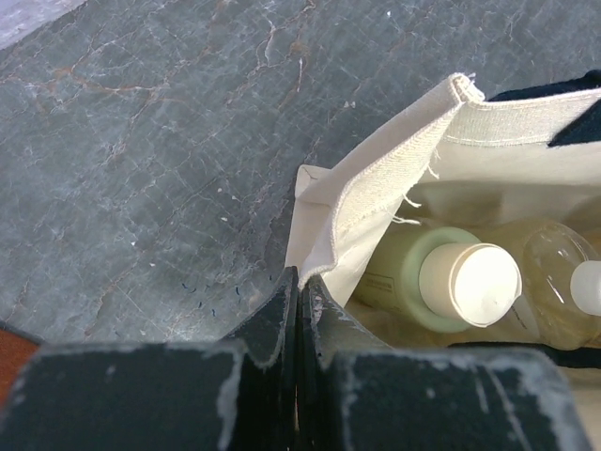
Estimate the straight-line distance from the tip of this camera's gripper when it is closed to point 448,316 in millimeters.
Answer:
110

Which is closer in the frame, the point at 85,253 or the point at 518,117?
the point at 518,117

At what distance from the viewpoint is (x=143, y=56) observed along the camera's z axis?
32.4 cm

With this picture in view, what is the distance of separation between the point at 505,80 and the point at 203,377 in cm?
46.5

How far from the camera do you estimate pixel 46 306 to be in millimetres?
298

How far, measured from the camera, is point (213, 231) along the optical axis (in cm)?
32.8

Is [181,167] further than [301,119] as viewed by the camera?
No

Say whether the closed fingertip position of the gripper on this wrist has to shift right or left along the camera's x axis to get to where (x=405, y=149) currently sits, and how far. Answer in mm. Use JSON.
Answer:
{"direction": "right", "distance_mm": 36}

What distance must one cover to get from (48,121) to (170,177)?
109 millimetres

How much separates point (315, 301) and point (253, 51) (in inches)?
12.12

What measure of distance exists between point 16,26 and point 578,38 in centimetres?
57.2

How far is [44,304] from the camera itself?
0.30 metres

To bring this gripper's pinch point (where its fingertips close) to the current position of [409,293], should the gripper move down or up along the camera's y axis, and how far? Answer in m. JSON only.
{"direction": "down", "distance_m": 0.023}

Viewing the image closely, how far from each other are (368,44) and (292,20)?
8.0cm

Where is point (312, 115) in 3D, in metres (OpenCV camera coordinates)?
(0.006, -0.105, 0.352)

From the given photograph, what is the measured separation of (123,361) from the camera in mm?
32

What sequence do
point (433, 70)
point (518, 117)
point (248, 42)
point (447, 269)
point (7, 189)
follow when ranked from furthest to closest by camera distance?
point (433, 70), point (248, 42), point (7, 189), point (447, 269), point (518, 117)

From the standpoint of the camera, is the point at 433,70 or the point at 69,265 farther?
the point at 433,70

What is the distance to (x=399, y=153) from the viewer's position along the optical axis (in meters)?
0.13

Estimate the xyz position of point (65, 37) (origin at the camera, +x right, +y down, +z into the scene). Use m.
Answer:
(-0.208, -0.162, 0.312)

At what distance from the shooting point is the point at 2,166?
297 millimetres

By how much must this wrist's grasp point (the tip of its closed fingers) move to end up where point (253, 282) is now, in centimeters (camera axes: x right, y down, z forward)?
(-4.6, 3.3, 18.3)

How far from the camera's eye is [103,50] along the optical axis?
1.043ft

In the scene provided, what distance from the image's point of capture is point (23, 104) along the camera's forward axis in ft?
0.99

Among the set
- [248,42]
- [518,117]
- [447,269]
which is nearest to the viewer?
[518,117]

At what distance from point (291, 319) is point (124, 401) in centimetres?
6.4

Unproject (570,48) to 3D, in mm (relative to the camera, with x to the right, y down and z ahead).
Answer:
(305, -204, 418)
